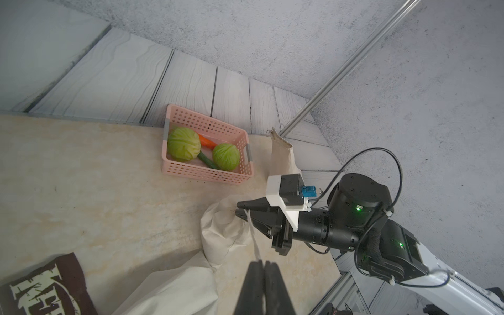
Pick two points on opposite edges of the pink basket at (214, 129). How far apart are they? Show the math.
True span ≈ 21.5 cm
Opposite edges: (204, 180), (213, 118)
Apparent span = √((213 − 204)² + (180 − 118)²) = 63 px
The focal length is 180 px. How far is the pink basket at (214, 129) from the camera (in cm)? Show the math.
Depth = focal length × true span / apparent span = 180 × 21.5 / 63 = 61.4 cm
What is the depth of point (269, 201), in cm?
23.6
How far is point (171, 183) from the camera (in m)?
0.518
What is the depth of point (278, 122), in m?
0.926
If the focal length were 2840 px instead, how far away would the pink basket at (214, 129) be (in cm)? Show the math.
Depth = focal length × true span / apparent span = 2840 × 21.5 / 63 = 969.2 cm
